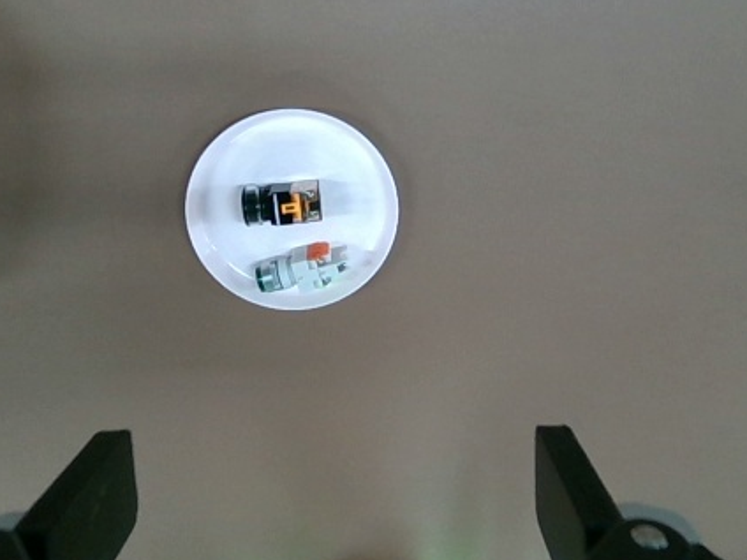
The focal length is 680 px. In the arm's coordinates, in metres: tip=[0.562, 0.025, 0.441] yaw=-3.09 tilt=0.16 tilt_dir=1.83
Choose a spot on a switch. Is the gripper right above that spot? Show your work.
Switch: at (282, 199)
Going straight down, the gripper lands at: (343, 124)
Error right in the image: about -0.052 m
Error up in the image: about -0.058 m
Image right, in the arm's axes = (cos(yaw), sin(yaw)) = (cos(-3.09), sin(-3.09)) = (-0.999, -0.052)
Image up, in the arm's axes = (-sin(yaw), cos(yaw)) = (0.052, -0.999)
Move = error right * image right + error up * image up = -0.052 * (-0.999, -0.052) + (-0.058) * (0.052, -0.999) = (0.049, 0.061) m
New position = tip + move = (0.562, 0.025) + (0.049, 0.061) = (0.611, 0.086) m
Length of the move = sqrt(0.049^2 + 0.061^2) = 0.078 m
Lined up (within 0.02 m)? 0.078 >= 0.02, so no
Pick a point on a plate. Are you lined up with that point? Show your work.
Plate: at (325, 145)
Going straight down, the gripper lands at: (343, 124)
Error right in the image: about -0.016 m
Error up in the image: about -0.019 m
Image right, in the arm's axes = (cos(yaw), sin(yaw)) = (cos(-3.09), sin(-3.09)) = (-0.999, -0.052)
Image up, in the arm's axes = (-sin(yaw), cos(yaw)) = (0.052, -0.999)
Move = error right * image right + error up * image up = -0.016 * (-0.999, -0.052) + (-0.019) * (0.052, -0.999) = (0.015, 0.020) m
New position = tip + move = (0.562, 0.025) + (0.015, 0.020) = (0.577, 0.045) m
Length of the move = sqrt(0.015^2 + 0.020^2) = 0.025 m
Lined up (within 0.02 m)? 0.025 >= 0.02, so no
